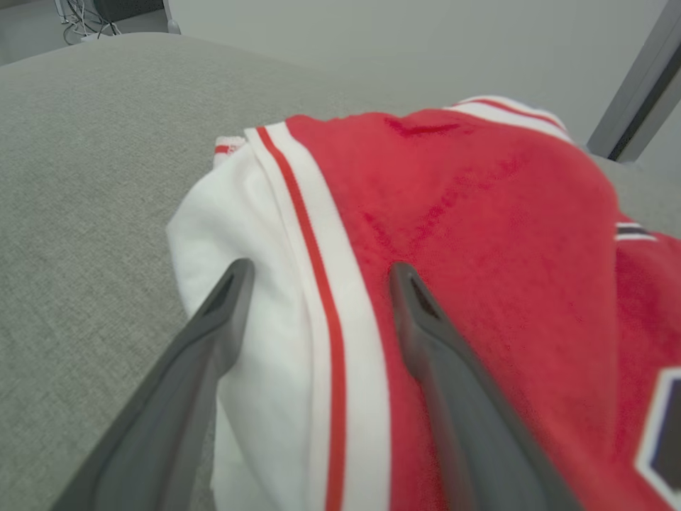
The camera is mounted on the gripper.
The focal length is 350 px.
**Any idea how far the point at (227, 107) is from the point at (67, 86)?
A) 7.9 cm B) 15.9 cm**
B

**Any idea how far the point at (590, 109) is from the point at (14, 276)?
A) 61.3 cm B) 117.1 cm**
A

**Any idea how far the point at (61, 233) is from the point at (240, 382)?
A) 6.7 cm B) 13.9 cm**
B

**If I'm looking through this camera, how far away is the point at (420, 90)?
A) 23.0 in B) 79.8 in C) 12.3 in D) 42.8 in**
A

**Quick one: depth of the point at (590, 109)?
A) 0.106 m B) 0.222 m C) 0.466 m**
C

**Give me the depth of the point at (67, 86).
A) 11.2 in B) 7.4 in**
A

